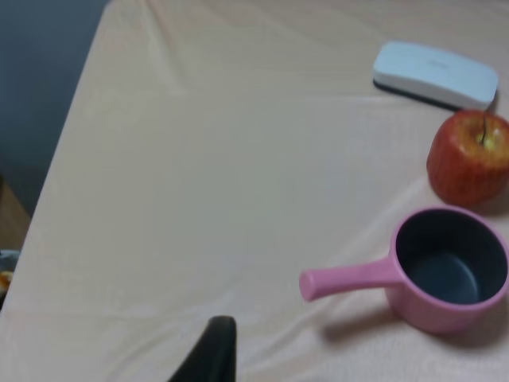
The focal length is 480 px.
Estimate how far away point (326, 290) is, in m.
0.33
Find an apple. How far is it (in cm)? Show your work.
Pixel: (469, 157)
Endpoints: (467, 111), (467, 205)
Size in the image = 205 - 111 = 94 px
Actual size: about 8.2 cm
Distance = focal length * actual size / size in the image = 480 * 8.2 / 94 = 41.9 cm
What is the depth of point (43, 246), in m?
0.42
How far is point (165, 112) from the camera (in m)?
0.51
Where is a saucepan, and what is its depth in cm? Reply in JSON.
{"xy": [449, 271], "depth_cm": 39.6}
